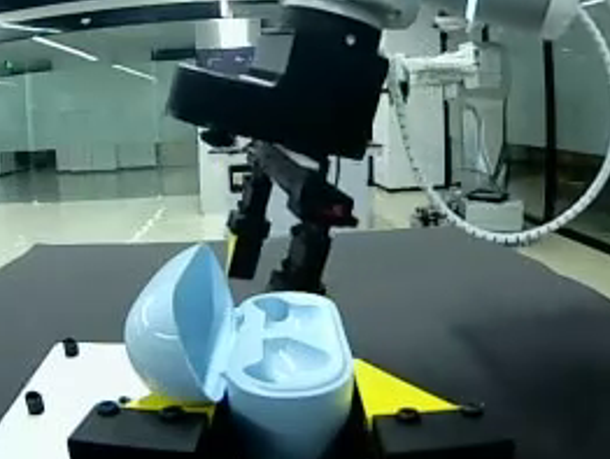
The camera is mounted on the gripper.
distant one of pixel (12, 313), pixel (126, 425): pixel (12, 313)
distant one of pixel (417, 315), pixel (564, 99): pixel (564, 99)
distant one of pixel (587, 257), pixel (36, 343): pixel (587, 257)
